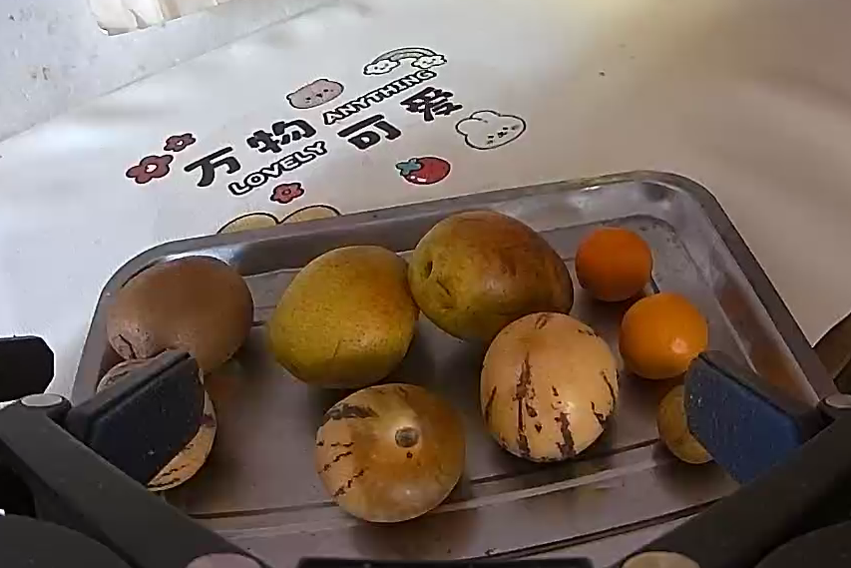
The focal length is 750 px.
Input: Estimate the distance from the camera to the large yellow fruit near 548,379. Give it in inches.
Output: 9.5 inches
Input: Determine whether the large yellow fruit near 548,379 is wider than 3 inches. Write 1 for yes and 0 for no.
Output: 0
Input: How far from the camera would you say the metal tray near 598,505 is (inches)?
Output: 9.6 inches
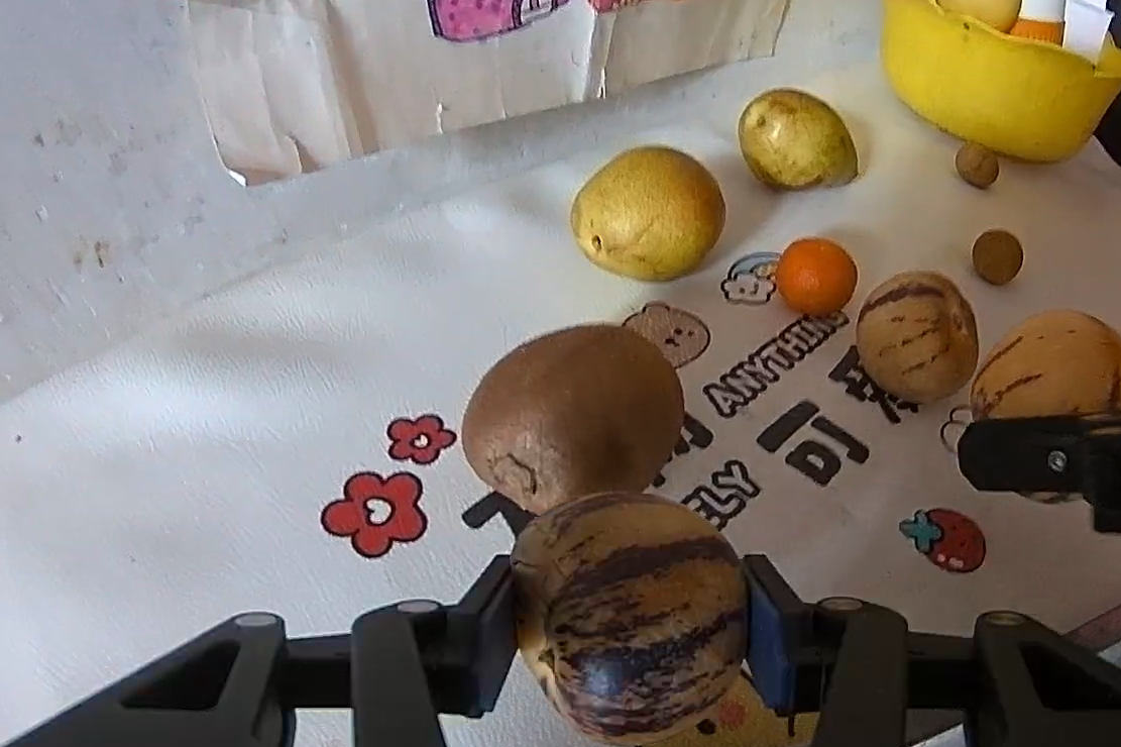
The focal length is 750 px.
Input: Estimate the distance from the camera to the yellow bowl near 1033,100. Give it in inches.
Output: 15.8 inches
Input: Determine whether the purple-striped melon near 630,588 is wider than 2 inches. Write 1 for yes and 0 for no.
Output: 0
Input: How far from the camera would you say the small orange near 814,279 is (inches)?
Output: 11.5 inches
